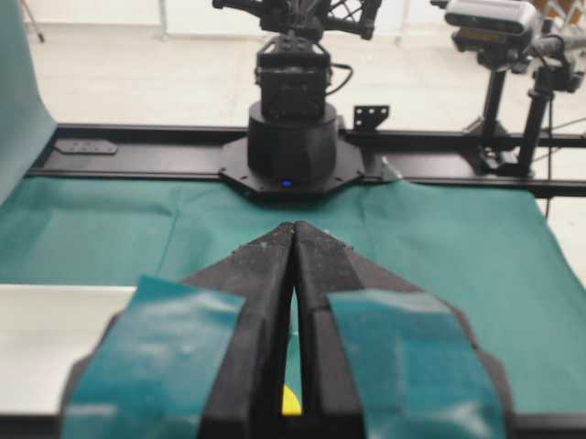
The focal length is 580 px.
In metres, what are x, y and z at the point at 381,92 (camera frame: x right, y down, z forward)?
(0.533, -0.673, 3.186)

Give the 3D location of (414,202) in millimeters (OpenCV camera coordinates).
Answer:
(172, -17, 767)

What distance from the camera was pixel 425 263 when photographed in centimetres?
65.1

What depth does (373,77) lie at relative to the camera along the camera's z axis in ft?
11.21

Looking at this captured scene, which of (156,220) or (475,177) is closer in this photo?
(156,220)

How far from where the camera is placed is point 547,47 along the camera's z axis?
76.3 cm

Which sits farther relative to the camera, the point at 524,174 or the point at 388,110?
the point at 388,110

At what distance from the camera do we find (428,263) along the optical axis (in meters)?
0.65

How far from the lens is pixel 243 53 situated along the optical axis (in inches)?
145.05

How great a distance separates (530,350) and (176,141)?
637 mm

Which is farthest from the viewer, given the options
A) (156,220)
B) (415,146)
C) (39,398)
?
(415,146)

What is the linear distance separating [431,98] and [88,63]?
2.02 meters

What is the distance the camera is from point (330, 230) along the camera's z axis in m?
0.71

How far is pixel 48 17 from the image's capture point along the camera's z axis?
4172 millimetres

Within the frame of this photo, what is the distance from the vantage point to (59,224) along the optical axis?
724 mm

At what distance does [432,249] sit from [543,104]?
31.2 cm

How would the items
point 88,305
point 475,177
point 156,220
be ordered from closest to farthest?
point 88,305
point 156,220
point 475,177

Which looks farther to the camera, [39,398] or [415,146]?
[415,146]

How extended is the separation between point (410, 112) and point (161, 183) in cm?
232.8

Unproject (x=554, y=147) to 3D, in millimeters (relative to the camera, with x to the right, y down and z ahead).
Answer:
(436, -110, 937)

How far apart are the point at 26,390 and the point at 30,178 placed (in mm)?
419

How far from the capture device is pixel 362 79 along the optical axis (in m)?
3.38

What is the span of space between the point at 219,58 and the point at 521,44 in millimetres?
3112
